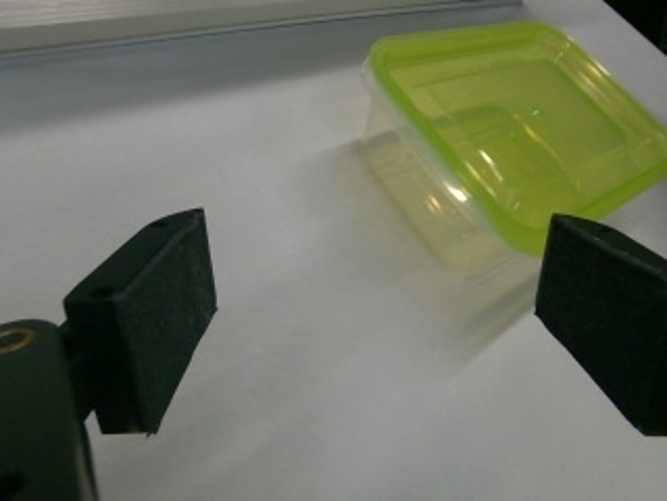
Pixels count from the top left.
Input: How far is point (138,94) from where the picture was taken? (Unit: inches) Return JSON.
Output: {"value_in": 7.8}
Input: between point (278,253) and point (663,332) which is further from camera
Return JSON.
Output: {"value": "point (278,253)"}
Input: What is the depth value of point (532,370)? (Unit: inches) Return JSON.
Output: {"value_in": 7.3}
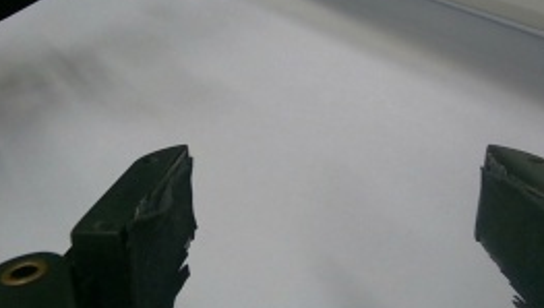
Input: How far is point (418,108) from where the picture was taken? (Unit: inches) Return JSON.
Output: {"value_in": 9.0}
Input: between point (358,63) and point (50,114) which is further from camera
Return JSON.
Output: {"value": "point (50,114)"}
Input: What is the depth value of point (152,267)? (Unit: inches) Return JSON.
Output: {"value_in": 3.0}
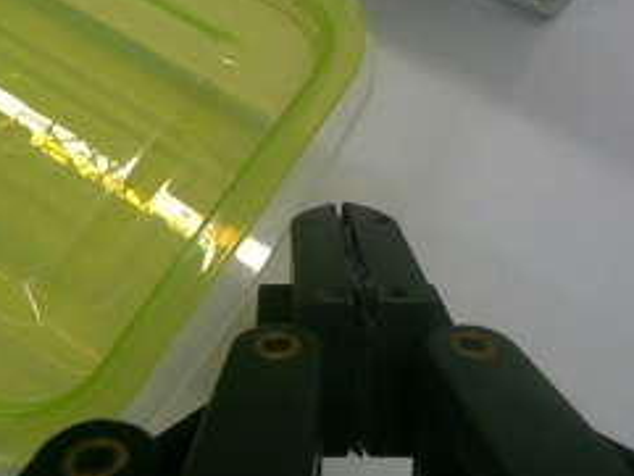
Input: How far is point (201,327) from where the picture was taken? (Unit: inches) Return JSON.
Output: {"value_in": 4.9}
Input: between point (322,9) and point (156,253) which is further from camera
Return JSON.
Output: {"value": "point (322,9)"}
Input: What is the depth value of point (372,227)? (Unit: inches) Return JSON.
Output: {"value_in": 3.9}
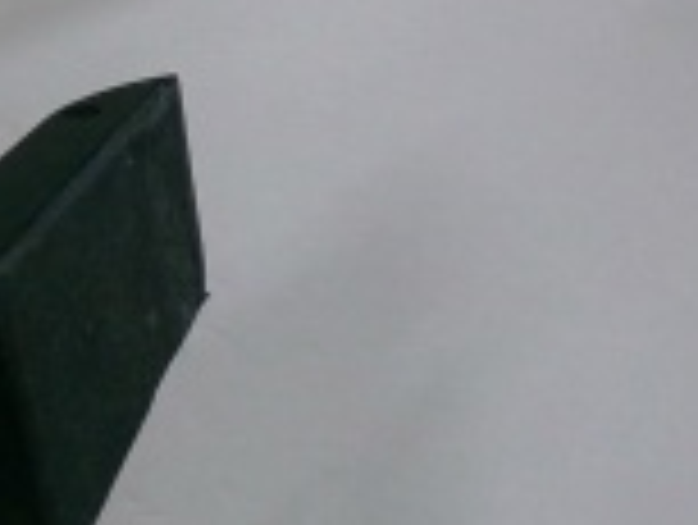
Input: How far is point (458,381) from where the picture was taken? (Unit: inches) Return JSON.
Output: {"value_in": 7.6}
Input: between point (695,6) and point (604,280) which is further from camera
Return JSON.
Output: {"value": "point (695,6)"}
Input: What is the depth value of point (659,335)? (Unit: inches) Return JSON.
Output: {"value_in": 8.2}
